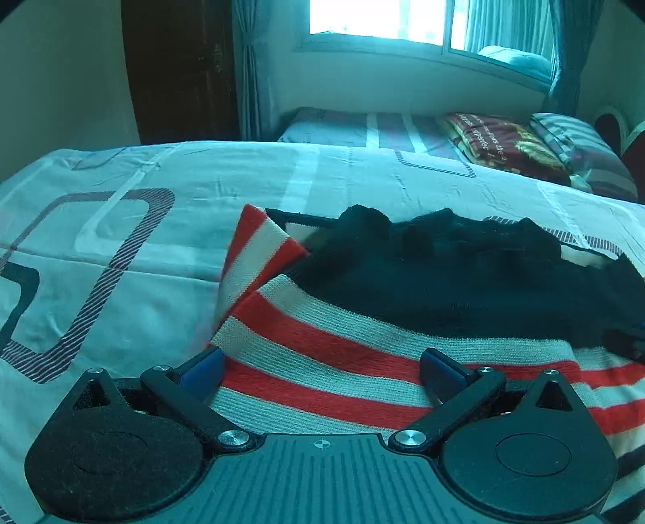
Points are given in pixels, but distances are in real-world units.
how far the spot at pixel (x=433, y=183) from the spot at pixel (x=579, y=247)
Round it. Just about 19cm.
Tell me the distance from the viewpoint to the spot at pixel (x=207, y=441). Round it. 6cm.
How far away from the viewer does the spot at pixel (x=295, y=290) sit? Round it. Its depth is about 16cm.
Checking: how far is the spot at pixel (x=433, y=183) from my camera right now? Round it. Close to 32cm.
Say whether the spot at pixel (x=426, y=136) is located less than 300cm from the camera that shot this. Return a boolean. True
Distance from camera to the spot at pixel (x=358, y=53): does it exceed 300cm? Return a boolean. False
